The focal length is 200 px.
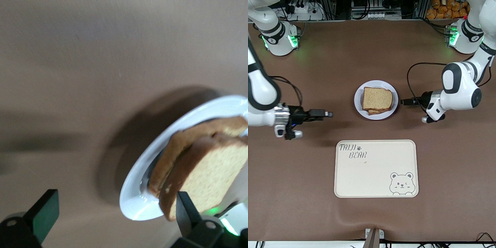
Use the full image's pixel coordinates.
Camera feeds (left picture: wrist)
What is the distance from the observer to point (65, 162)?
0.202 metres

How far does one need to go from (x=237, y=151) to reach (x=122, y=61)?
17.0 cm

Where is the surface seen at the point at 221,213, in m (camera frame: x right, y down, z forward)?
(0.354, 0.326, 0.708)

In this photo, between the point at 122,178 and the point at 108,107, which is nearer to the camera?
the point at 108,107

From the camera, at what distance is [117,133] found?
0.213 m

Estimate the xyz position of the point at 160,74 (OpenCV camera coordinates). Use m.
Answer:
(0.035, -0.048, 0.193)

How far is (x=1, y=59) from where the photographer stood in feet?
0.416

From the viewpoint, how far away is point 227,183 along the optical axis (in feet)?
0.885

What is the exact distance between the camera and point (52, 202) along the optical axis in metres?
0.141

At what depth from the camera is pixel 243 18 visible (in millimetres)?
201

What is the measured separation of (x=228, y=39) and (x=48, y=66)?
0.185m

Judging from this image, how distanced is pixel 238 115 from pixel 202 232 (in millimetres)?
194

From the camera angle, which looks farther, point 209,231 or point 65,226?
point 65,226

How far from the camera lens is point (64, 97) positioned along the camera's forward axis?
6.33 inches

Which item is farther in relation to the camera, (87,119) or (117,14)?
(87,119)

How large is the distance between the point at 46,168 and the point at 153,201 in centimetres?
16.8

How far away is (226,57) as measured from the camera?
22.3 centimetres
